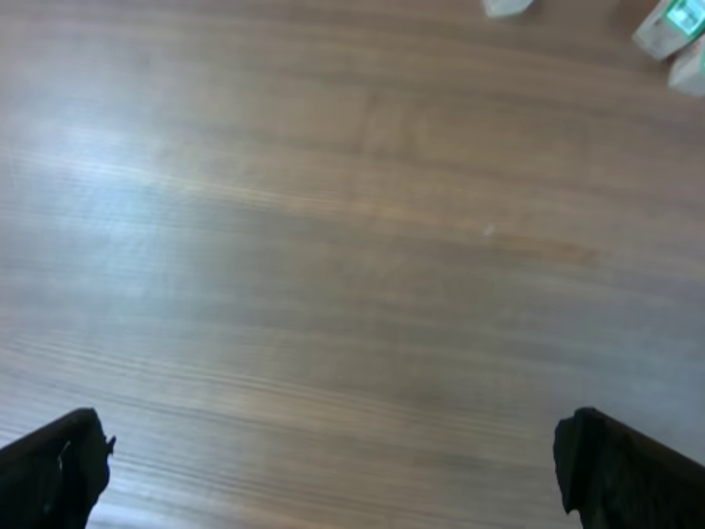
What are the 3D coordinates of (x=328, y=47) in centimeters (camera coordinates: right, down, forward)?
(-1.9, -16.5, 36.3)

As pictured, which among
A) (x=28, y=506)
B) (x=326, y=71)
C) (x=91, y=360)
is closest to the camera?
(x=28, y=506)

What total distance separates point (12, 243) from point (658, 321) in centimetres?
48.7

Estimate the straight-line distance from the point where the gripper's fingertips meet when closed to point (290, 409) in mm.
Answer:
263

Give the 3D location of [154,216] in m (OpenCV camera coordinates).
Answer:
(-0.145, -0.035, 0.345)

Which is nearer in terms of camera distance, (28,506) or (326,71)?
(28,506)

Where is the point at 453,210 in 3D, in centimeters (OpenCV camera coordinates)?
(7.6, -4.0, 36.3)

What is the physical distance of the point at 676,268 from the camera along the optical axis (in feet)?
1.23

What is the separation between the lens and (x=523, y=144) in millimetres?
370

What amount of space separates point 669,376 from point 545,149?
19.8cm

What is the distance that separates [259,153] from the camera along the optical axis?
35.4cm

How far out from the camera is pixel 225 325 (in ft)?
1.13

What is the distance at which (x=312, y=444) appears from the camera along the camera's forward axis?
0.34m

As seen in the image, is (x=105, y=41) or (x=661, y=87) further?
(x=661, y=87)

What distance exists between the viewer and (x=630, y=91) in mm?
380

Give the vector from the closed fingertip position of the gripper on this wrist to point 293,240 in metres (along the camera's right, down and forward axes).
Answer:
(-0.041, -0.052, 0.257)

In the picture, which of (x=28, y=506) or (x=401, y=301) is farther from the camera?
(x=401, y=301)

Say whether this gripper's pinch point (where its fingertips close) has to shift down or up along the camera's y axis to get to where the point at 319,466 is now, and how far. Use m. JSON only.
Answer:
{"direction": "down", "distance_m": 0.113}

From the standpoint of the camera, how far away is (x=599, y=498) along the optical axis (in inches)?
3.43

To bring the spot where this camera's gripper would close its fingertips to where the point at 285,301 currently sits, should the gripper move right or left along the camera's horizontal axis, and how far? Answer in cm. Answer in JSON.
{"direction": "left", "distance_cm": 4.6}

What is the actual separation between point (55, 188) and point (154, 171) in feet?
0.24

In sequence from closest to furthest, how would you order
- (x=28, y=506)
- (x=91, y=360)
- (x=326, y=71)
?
(x=28, y=506), (x=91, y=360), (x=326, y=71)

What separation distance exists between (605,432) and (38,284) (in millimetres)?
370

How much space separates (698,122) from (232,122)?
0.36m

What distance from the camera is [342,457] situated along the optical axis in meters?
0.35

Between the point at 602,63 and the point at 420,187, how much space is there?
0.583ft

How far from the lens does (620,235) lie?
37.2 cm
